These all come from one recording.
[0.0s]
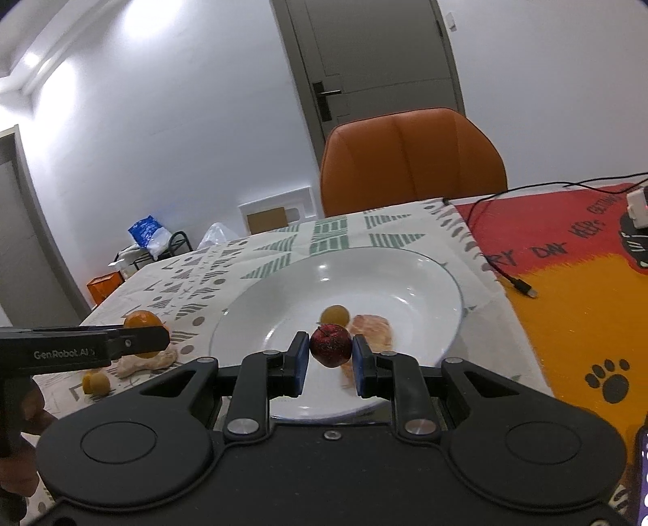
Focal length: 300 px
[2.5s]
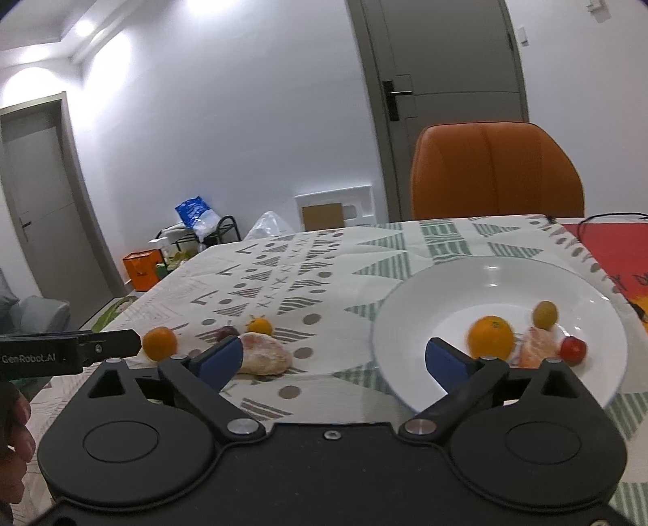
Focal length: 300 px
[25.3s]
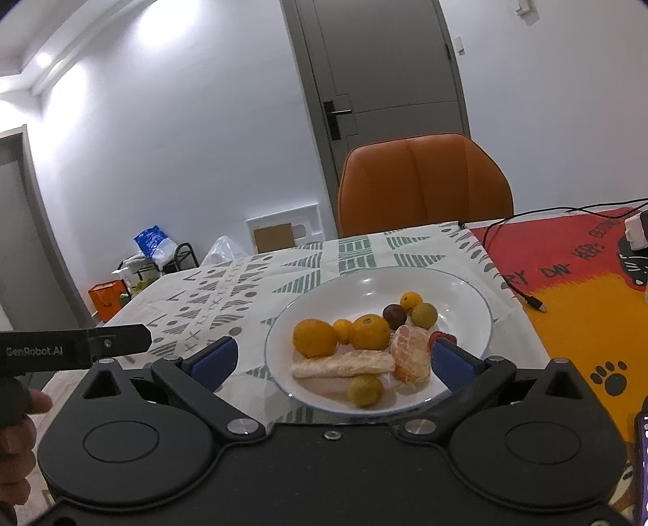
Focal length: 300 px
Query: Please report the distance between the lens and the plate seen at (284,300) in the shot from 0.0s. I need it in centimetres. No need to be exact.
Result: 31
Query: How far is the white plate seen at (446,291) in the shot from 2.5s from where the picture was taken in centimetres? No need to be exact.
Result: 28
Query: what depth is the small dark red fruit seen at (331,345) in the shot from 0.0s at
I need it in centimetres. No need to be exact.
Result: 12
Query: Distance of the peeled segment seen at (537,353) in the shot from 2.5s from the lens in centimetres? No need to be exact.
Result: 18
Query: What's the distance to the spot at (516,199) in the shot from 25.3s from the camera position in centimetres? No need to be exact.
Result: 121
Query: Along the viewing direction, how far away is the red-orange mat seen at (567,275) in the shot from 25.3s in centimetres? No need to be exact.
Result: 32
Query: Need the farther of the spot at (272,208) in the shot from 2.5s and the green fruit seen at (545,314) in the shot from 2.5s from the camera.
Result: spot at (272,208) in the shot from 2.5s
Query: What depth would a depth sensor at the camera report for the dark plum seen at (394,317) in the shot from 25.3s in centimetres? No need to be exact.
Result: 29
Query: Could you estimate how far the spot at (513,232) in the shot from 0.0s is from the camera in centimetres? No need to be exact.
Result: 36
